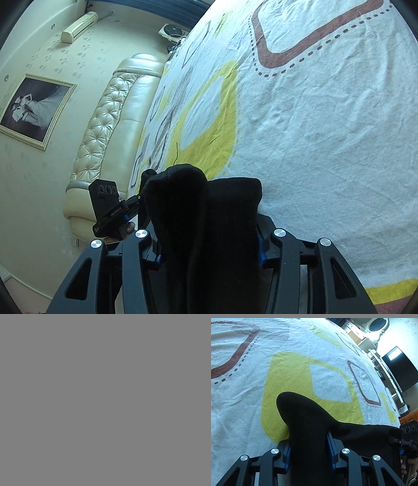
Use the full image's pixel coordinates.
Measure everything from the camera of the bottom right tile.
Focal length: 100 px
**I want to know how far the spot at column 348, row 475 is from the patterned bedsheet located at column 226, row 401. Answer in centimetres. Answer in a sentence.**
A straight line from the spot at column 348, row 475 to the patterned bedsheet located at column 226, row 401 would be 14.4 centimetres long.

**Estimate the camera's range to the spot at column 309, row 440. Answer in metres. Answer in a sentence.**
The camera is separated from the spot at column 309, row 440 by 0.094 metres.

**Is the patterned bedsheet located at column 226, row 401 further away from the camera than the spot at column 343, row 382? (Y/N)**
N

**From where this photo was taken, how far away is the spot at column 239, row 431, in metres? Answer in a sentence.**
The spot at column 239, row 431 has a depth from the camera of 0.091 metres.

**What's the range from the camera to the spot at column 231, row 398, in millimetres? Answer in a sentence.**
From where the picture was taken, the spot at column 231, row 398 is about 99 millimetres away.

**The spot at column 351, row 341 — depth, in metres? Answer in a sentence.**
From the viewpoint of this photo, the spot at column 351, row 341 is 0.975 metres away.

